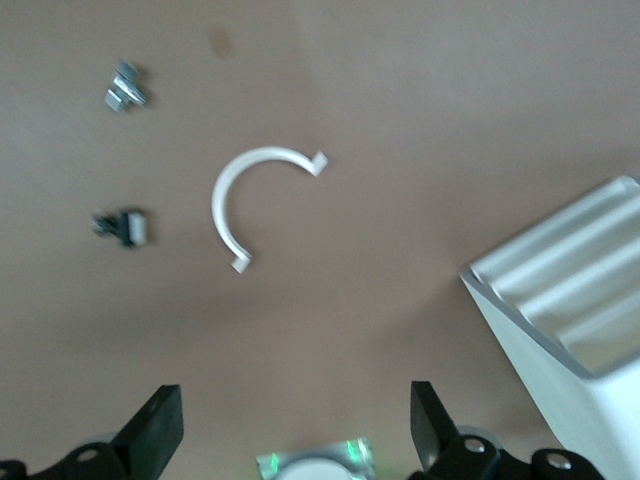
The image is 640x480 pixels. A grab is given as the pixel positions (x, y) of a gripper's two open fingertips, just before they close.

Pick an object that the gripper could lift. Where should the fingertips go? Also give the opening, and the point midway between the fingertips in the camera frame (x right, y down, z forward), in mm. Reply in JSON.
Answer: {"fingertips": [[90, 230], [151, 219]], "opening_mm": 86, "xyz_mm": [-278, -27, 529]}

